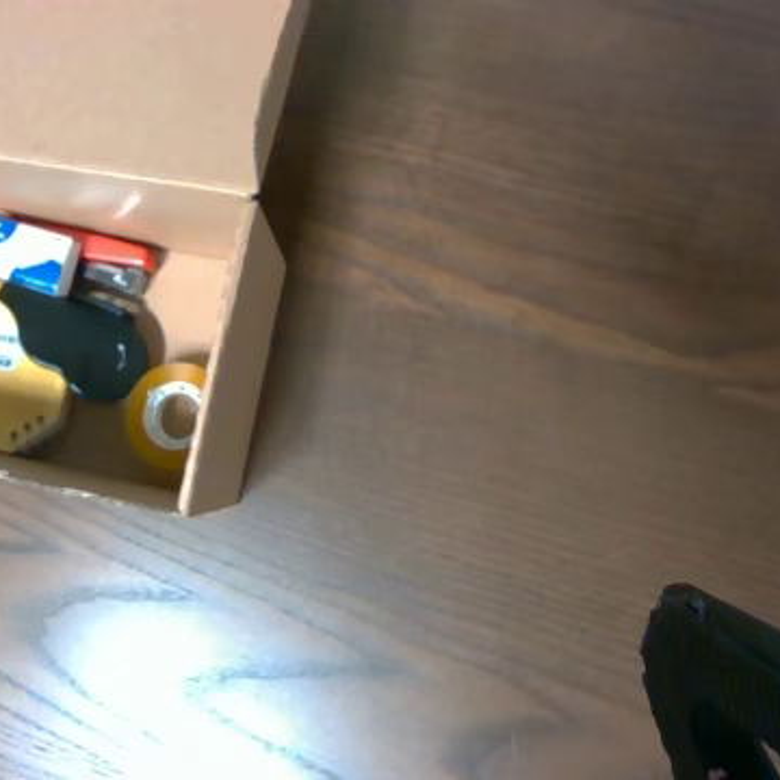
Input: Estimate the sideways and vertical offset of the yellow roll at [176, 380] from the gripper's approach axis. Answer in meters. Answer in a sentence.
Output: To line the gripper up with the yellow roll at [176, 380] in its own frame, it should move 0.065 meters left and 0.078 meters down.
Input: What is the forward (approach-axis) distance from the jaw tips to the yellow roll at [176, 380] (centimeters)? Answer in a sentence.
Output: The approach-axis offset between the TCP and the yellow roll at [176, 380] is 26.3 centimeters.
